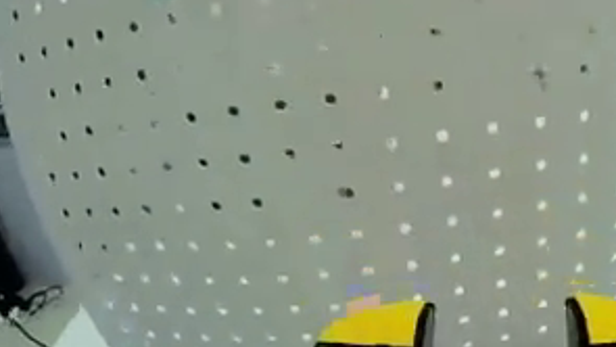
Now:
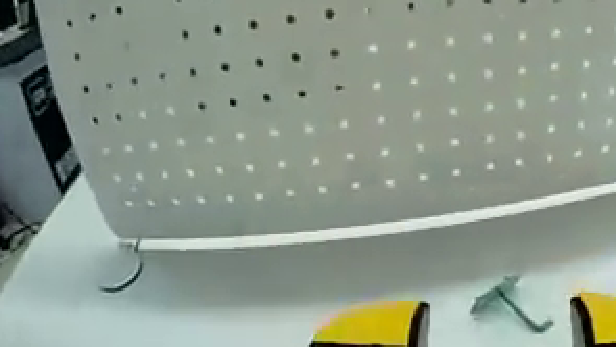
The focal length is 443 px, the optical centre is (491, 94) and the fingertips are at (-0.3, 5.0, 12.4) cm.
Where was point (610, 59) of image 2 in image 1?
out of view
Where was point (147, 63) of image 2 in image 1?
[130, 196]
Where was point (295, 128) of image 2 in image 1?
[308, 274]
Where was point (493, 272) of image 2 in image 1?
out of view
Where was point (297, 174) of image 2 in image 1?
[314, 320]
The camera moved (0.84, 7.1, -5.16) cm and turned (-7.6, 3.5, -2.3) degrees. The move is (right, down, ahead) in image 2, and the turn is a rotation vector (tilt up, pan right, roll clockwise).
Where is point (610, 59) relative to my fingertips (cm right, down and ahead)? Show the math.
Match in image 1: out of view, so can't triangulate
Depth by eye ≈ 33.3 cm
Right of the camera ≈ 9.2 cm
Down from the camera ≈ -2.7 cm
From the fingertips = (right, down, depth) − fingertips = (9.2, -2.7, 33.3) − (-0.3, 5.0, 12.4) = (9.5, -7.7, 20.9) cm
Between the fingers? no
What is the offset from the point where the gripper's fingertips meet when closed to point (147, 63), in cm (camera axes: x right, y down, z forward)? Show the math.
Match in image 1: (130, 196)
Lens distortion: too large to triangulate
Depth by eye ≈ 23.6 cm
Right of the camera ≈ -23.7 cm
Down from the camera ≈ -2.1 cm
From the fingertips = (right, down, depth) − fingertips = (-23.7, -2.1, 23.6) − (-0.3, 5.0, 12.4) = (-23.4, -7.1, 11.2) cm
Between the fingers? no
